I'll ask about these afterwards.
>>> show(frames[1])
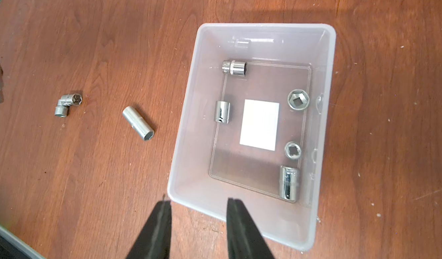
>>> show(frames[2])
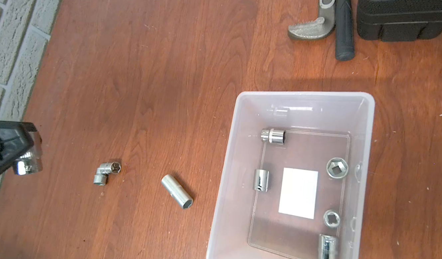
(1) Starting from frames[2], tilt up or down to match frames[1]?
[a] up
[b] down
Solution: [b]
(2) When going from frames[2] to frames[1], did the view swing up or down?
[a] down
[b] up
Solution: [a]
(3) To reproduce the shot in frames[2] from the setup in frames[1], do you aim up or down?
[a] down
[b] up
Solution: [b]
